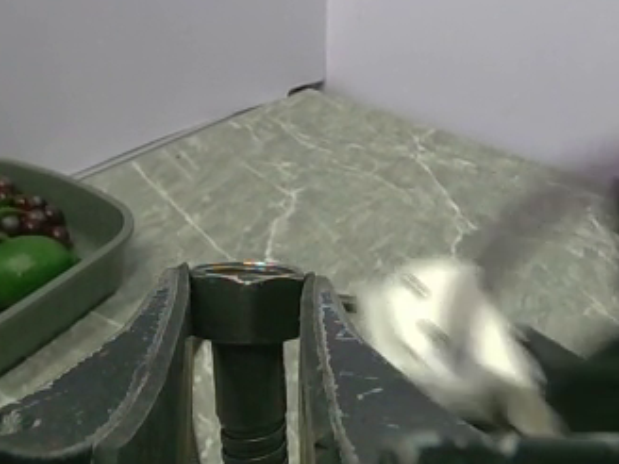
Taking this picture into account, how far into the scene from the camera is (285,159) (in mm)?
895

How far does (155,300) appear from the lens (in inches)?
4.95

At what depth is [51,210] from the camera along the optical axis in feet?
2.373

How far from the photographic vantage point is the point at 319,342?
0.349 ft

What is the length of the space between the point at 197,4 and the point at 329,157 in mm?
250

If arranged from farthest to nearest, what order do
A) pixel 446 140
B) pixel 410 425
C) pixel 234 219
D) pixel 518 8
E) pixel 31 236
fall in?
1. pixel 446 140
2. pixel 518 8
3. pixel 234 219
4. pixel 31 236
5. pixel 410 425

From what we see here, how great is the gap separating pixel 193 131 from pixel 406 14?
0.325 m

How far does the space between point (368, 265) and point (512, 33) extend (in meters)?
0.381

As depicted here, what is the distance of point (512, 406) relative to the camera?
26.2 centimetres

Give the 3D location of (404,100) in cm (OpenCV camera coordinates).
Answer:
(13.4, -18.6, 104.4)

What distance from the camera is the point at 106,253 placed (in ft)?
2.029

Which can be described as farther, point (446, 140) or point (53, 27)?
point (446, 140)

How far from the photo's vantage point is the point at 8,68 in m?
0.750

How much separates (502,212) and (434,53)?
287 millimetres

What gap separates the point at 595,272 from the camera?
0.705 m

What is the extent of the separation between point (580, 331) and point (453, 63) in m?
0.455

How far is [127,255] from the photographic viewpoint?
0.717 m

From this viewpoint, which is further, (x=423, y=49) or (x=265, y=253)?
(x=423, y=49)

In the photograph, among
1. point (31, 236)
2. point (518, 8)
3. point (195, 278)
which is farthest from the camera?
point (518, 8)

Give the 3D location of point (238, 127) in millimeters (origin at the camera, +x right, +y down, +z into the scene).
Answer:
(-94, -139, 974)

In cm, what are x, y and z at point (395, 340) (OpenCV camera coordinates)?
(2.9, 3.6, 25.1)

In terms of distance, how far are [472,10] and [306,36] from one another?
25.9 centimetres

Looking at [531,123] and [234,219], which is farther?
[531,123]
